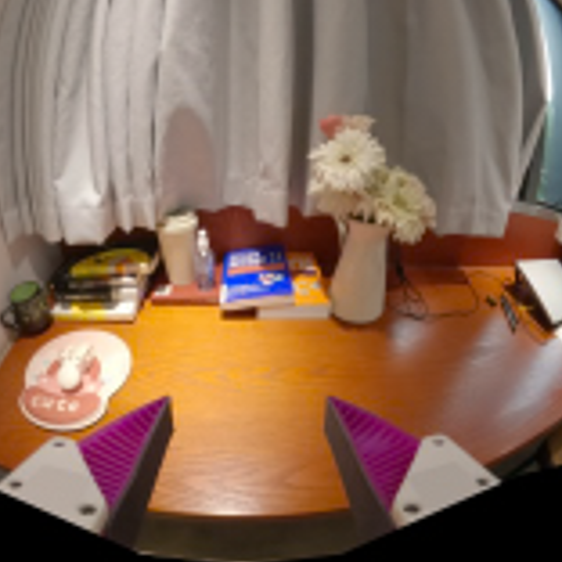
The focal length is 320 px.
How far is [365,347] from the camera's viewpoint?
580 millimetres

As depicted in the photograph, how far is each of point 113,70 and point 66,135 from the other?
145 mm

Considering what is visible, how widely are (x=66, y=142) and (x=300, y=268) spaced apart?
1.854ft

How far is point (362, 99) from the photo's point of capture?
53.0cm

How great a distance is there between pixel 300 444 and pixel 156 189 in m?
0.495

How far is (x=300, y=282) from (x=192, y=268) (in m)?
0.237

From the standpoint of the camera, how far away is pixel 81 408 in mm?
392

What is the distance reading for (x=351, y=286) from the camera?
611 mm

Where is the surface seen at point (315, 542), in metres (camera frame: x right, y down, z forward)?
(0.161, 0.929, 0.821)

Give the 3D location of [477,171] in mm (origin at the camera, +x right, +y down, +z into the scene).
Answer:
(457, -245, 581)

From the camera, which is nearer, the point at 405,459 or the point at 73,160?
the point at 405,459

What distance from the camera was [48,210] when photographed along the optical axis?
17.86 inches

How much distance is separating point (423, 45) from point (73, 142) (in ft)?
2.460

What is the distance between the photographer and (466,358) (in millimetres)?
553

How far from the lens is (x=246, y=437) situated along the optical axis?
16.16 inches

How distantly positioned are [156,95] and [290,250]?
489 mm

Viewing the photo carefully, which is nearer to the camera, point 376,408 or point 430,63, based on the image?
point 376,408

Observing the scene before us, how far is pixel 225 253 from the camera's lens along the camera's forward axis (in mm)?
779

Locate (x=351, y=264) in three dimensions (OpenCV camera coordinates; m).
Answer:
(0.137, -0.031, 0.601)

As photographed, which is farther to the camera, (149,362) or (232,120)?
(232,120)

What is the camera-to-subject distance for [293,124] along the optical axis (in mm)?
563

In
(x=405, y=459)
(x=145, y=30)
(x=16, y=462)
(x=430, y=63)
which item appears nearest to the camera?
(x=405, y=459)

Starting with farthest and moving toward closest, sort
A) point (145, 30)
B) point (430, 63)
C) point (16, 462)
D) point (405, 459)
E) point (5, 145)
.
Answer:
point (430, 63) → point (5, 145) → point (145, 30) → point (16, 462) → point (405, 459)
